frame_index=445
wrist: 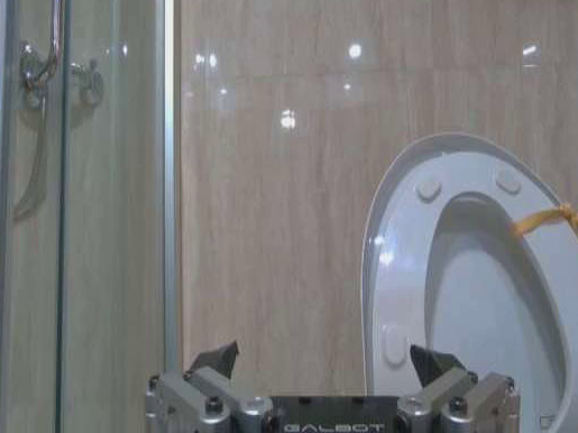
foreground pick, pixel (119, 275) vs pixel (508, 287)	pixel (508, 287)
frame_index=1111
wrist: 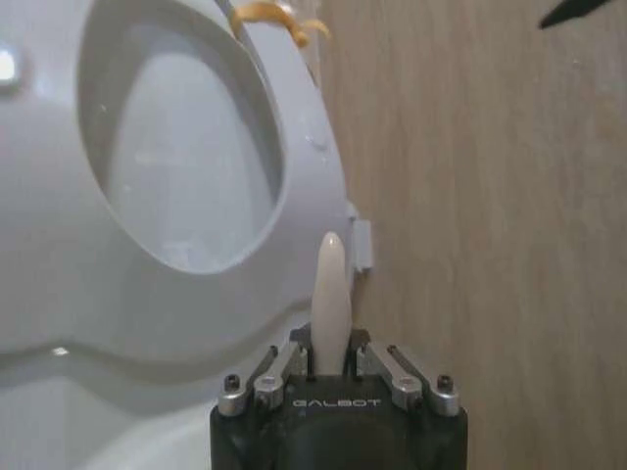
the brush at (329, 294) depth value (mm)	172
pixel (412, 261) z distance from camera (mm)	707
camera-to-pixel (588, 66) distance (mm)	459
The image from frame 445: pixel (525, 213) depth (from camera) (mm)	556
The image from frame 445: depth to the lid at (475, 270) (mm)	608
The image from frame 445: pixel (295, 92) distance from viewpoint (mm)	952
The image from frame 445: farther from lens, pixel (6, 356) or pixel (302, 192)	pixel (302, 192)
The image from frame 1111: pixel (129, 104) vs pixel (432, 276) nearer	pixel (129, 104)
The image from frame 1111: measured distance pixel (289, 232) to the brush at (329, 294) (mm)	173
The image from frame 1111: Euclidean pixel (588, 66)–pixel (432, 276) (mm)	357
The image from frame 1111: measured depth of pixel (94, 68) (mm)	328
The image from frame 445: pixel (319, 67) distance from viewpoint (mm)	958
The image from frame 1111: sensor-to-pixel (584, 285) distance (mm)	458
